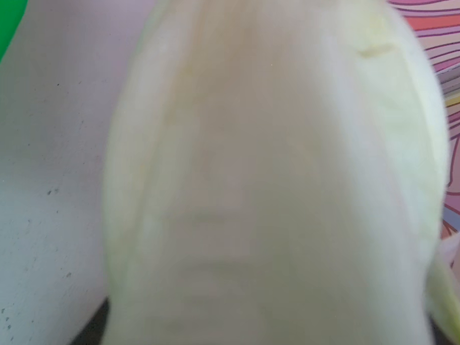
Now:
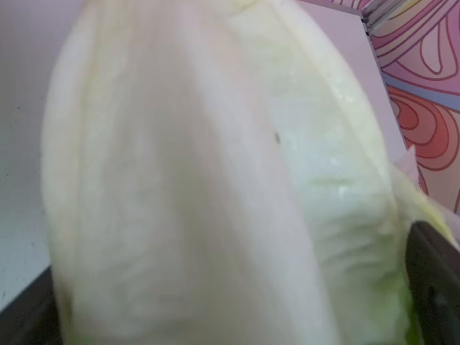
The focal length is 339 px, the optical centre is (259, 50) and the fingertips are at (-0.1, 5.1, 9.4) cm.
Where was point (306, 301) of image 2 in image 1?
out of view
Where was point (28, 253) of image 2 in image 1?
[22, 229]
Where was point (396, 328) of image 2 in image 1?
out of view
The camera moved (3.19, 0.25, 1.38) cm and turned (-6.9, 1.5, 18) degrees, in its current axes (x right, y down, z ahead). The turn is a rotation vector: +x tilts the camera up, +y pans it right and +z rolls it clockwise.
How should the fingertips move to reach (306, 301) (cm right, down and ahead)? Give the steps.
Match in image 1: out of view, so can't triangulate
Depth by eye ≈ 6.5 cm
Right of the camera ≈ 0.9 cm
Down from the camera ≈ 4.5 cm
From the fingertips = (right, down, depth) - fingertips = (0.9, 4.5, 6.5) - (-0.1, 5.1, 9.4) = (1.0, -0.6, -2.9) cm
If I closed now, would that point be between the fingertips? no
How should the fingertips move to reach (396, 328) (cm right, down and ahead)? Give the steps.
Match in image 1: out of view, so can't triangulate
Depth by eye ≈ 8.0 cm
Right of the camera ≈ 3.2 cm
Down from the camera ≈ 6.1 cm
From the fingertips = (right, down, depth) - fingertips = (3.2, 6.1, 8.0) - (-0.1, 5.1, 9.4) = (3.3, 1.0, -1.4) cm
If I closed now, would that point be between the fingertips? maybe
